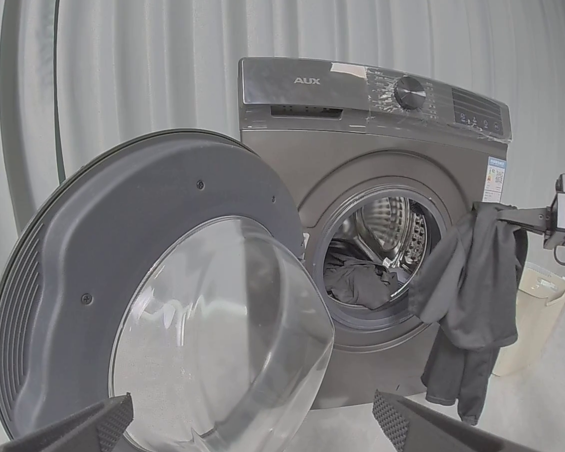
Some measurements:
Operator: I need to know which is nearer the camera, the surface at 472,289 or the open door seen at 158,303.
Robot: The open door seen at 158,303 is in front.
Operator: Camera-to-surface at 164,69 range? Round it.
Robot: Estimated at 0.83 m.
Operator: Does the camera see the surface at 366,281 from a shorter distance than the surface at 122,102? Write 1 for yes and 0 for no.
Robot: 1
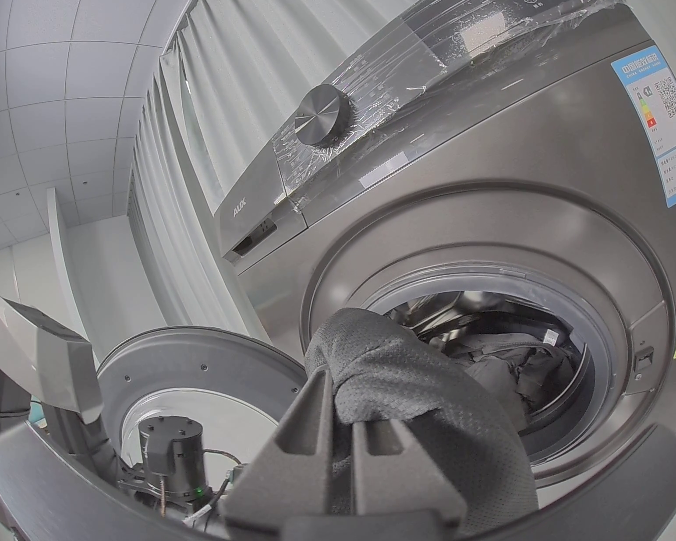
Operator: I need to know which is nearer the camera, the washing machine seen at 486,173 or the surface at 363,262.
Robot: The washing machine seen at 486,173 is in front.
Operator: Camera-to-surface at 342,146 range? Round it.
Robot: Estimated at 0.18 m.
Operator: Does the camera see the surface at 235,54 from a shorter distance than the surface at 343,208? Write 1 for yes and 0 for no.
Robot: 0
